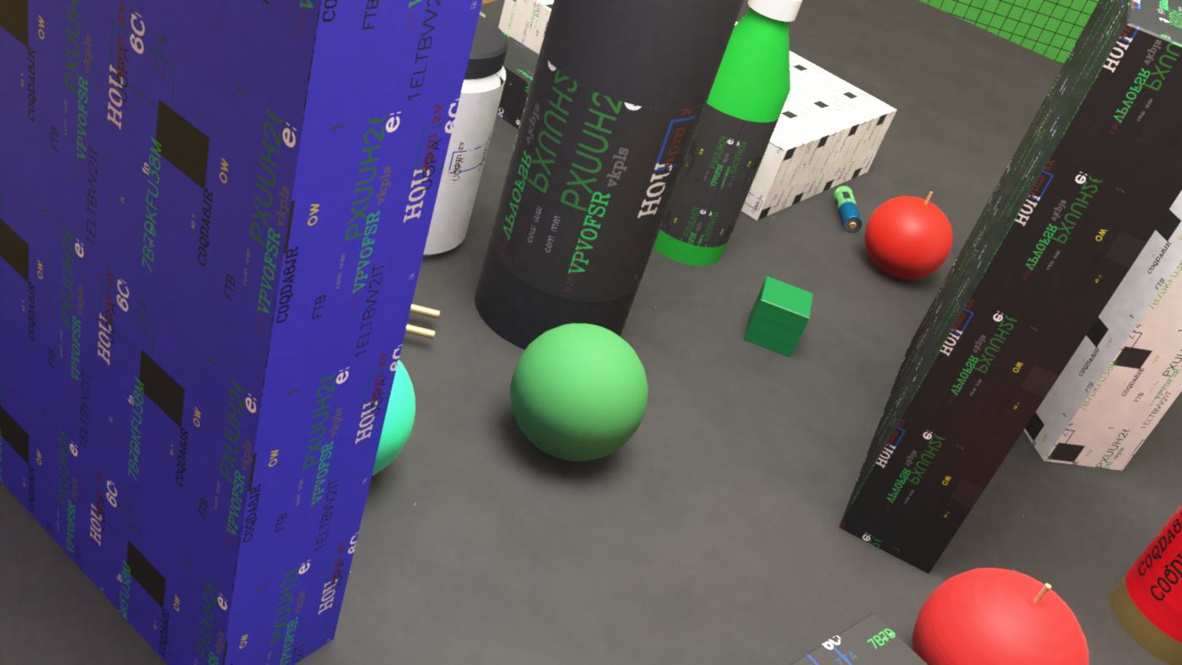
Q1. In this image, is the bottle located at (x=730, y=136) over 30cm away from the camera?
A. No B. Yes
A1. B.

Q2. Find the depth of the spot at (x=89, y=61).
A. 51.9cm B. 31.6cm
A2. B.

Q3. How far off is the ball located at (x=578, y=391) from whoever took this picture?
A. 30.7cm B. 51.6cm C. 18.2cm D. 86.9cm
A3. B.

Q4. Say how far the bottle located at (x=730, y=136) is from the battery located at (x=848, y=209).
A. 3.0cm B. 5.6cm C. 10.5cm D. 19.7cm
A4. D.

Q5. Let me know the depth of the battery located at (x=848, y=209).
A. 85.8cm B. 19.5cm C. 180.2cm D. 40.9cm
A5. A.

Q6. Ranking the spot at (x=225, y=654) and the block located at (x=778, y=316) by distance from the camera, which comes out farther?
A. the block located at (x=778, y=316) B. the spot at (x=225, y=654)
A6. A.

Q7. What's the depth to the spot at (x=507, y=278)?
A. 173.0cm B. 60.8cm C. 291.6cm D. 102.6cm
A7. B.

